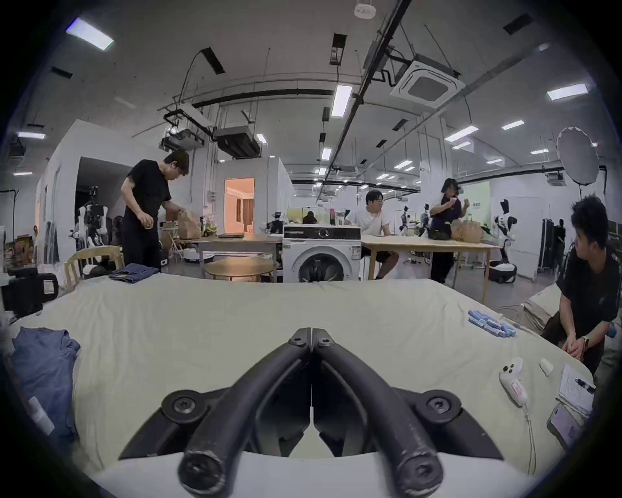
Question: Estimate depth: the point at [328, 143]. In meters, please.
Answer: 7.43 m

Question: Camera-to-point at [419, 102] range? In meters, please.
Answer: 2.39 m

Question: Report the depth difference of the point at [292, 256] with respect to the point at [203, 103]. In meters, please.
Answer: -1.49 m

